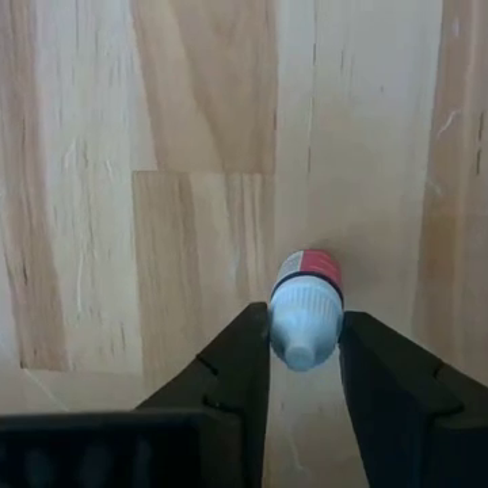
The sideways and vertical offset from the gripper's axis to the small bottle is 0.2 cm to the left and 0.8 cm up.
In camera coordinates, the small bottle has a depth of 10.0 cm.
